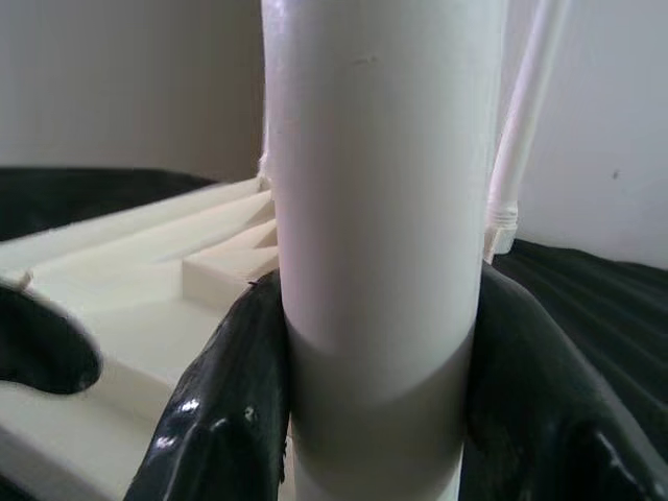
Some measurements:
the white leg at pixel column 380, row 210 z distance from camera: 6.0cm
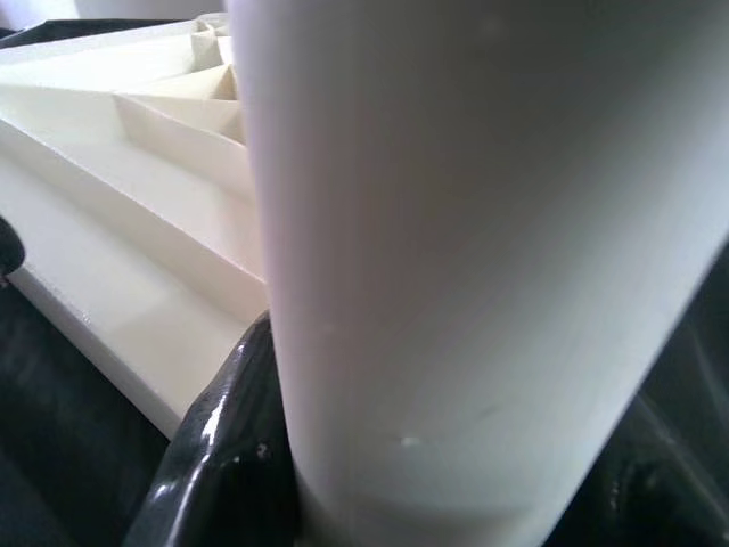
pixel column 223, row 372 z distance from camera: 6.6cm
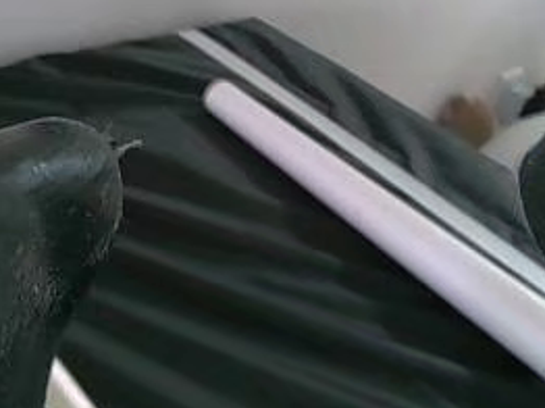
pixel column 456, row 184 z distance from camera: 66.6cm
